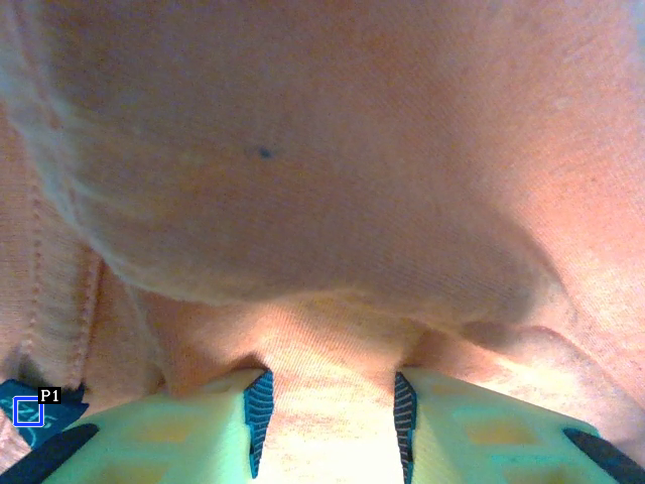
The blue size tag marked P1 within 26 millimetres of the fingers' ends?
No.

